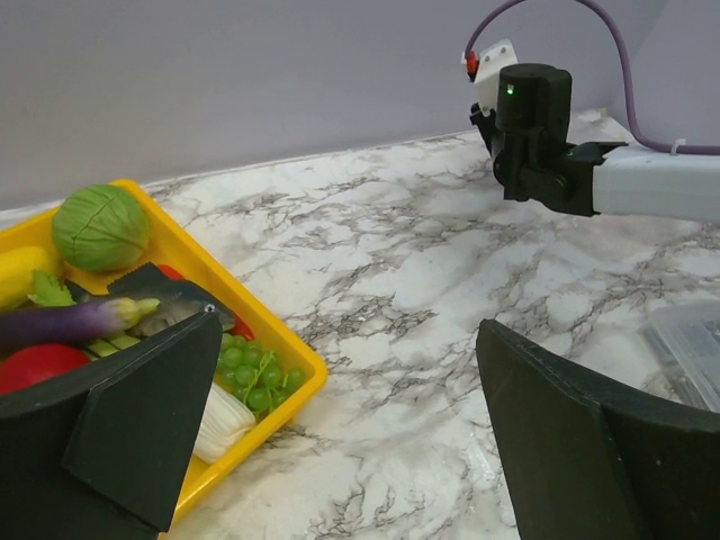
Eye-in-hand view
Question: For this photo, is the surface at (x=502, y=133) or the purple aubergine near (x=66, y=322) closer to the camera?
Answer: The purple aubergine near (x=66, y=322).

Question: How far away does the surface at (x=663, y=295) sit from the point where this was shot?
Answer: Around 58.2cm.

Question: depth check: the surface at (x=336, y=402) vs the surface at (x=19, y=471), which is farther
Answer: The surface at (x=336, y=402).

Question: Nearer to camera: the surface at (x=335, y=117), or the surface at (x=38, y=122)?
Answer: The surface at (x=38, y=122).

